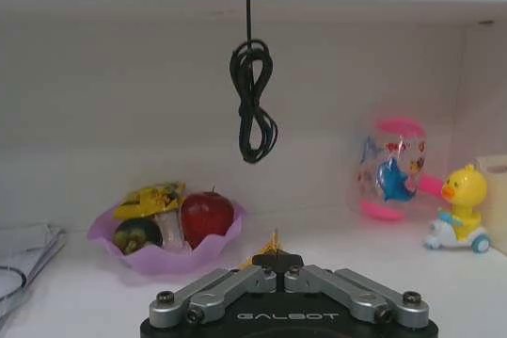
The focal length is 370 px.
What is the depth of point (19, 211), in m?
0.590
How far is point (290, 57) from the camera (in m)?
0.611
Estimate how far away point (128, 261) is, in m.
0.448
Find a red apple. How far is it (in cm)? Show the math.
Position in the image: (208, 213)
Edge pixels: (182, 226), (230, 204)
Size in pixels = sqrt((230 - 182)^2 + (226 - 204)^2) = 53 px
True size ≈ 7.4 cm
Distance from the camera = focal length * true size / size in pixels = 370 * 7.4 / 53 = 51.7 cm
